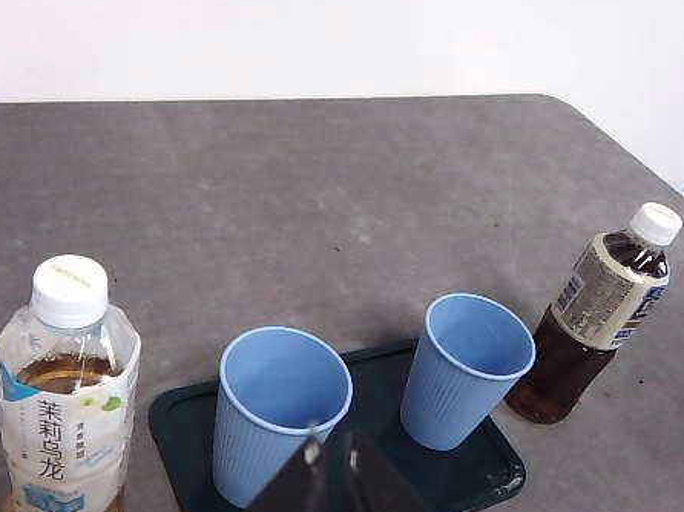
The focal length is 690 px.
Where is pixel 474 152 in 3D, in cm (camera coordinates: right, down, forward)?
(18.3, -14.2, 97.0)

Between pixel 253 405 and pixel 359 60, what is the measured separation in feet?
2.01

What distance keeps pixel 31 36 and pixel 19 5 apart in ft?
0.11

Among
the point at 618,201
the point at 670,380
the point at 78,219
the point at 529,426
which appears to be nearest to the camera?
the point at 529,426

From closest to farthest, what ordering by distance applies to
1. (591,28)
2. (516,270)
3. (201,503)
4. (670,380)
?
1. (201,503)
2. (670,380)
3. (516,270)
4. (591,28)

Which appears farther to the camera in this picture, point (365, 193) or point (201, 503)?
point (365, 193)

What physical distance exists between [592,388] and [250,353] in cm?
37.9

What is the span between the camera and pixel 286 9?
2.774 feet

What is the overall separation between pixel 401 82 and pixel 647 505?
0.66 m

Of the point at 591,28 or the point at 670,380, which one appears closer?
the point at 670,380

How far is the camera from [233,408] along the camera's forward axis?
401 mm

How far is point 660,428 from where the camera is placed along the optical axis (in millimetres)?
651

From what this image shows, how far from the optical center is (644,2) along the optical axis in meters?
1.18

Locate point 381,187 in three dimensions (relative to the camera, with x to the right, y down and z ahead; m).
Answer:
(0.047, -0.082, 0.837)

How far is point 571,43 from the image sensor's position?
1.16 m

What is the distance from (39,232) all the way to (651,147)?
1351mm

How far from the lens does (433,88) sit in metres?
1.07

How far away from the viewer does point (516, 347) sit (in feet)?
1.74

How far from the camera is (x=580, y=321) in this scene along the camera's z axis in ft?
1.70

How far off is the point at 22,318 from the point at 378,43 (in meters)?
0.74

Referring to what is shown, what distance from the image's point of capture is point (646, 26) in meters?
1.24

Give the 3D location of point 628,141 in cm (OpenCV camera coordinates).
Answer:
(59.8, -23.8, 148.0)

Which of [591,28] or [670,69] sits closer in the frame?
[591,28]
